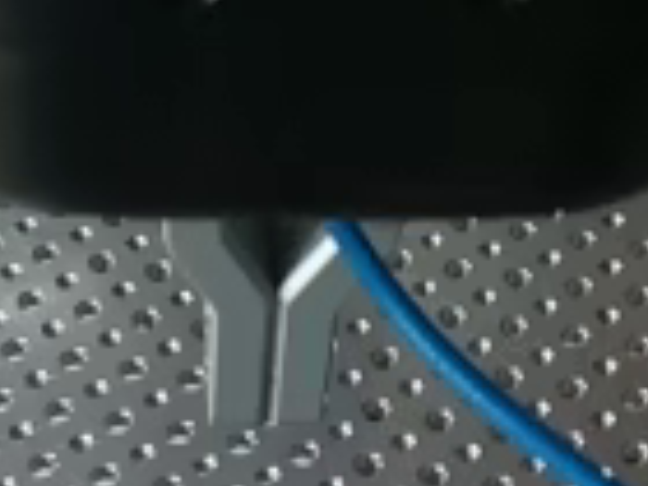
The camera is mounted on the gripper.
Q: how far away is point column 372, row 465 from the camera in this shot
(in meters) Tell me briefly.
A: Estimated at 0.443 m.
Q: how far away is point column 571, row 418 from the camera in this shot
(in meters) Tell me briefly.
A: Estimated at 0.454 m.
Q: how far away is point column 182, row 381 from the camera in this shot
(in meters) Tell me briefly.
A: Estimated at 0.455 m.
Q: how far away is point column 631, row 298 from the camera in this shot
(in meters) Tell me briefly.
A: Estimated at 0.486 m.
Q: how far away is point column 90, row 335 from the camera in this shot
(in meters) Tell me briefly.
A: Estimated at 0.460 m.
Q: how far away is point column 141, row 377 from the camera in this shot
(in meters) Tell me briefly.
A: Estimated at 0.454 m.
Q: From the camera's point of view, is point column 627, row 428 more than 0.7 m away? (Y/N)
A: N
